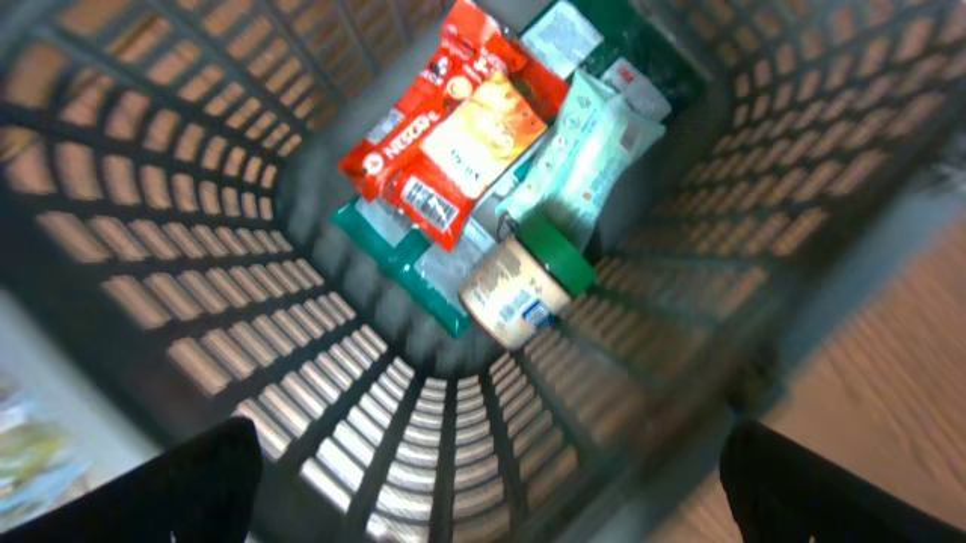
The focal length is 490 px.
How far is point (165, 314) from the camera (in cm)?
19.9
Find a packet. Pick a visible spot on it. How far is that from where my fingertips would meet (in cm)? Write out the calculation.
Where the fingertips would meet: at (481, 446), depth ≈ 9.5 cm
Packet: at (494, 125), depth ≈ 33.6 cm
Ahead = object depth − fingertip depth = 33.6 − 9.5 = 24.1 cm
Right of the fingertips ≈ 0.6 cm
Down from the fingertips ≈ -13.4 cm
Straight-line distance = √(ahead² + right² + down²) = √(24.1² + 0.6² + (-13.4)²) = 27.6 cm
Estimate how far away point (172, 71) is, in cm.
23.5
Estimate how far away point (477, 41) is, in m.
0.365
